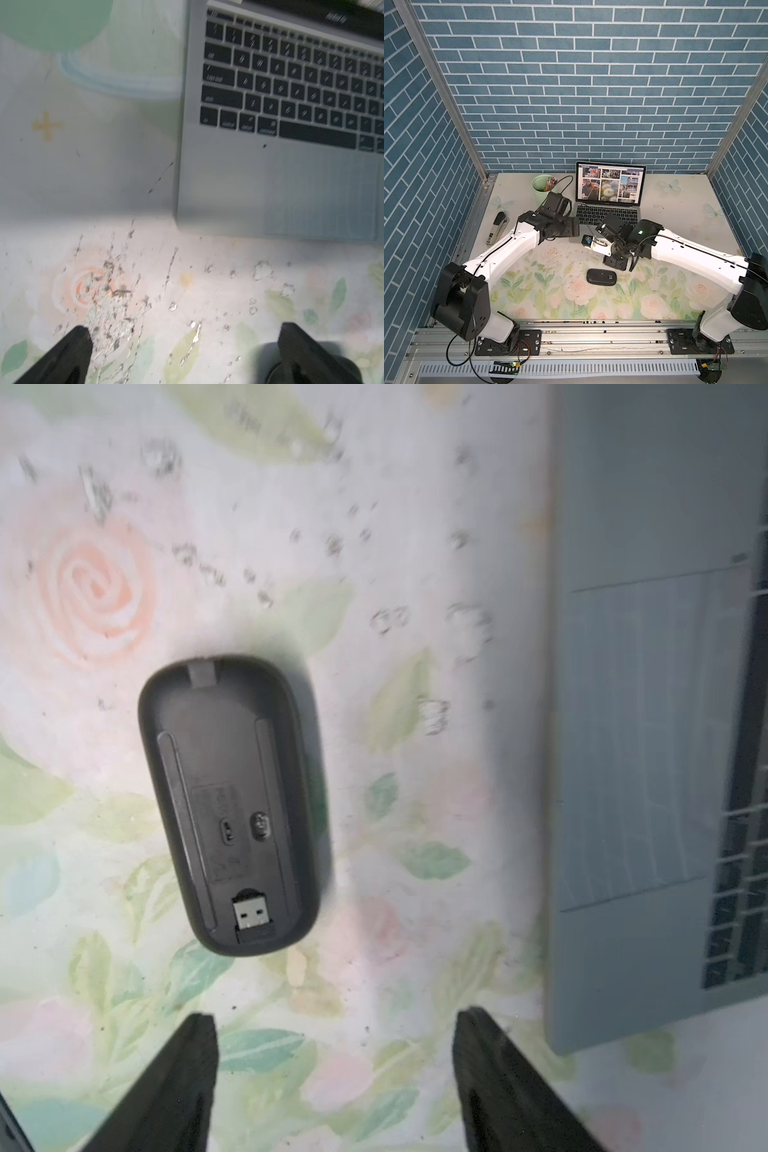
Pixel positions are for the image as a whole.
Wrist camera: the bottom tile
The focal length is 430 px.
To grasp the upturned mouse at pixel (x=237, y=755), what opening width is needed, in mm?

Approximately 66 mm.

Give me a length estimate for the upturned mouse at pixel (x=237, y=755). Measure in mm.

Approximately 109 mm.

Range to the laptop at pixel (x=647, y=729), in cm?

Approximately 19.5 cm.

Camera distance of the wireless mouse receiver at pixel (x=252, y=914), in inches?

Approximately 6.6 in.

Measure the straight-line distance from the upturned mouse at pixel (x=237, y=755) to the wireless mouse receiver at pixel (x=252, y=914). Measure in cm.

Approximately 6.0 cm.

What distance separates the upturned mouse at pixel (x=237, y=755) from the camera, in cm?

Approximately 14.8 cm.

